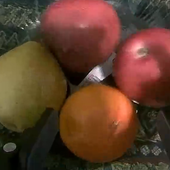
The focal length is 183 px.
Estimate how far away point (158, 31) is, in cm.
15.1
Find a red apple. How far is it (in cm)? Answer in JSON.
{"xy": [80, 32], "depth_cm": 13.5}
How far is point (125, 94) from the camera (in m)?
0.150
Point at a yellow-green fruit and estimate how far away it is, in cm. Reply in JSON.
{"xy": [24, 82], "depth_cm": 12.1}
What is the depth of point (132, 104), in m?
0.147
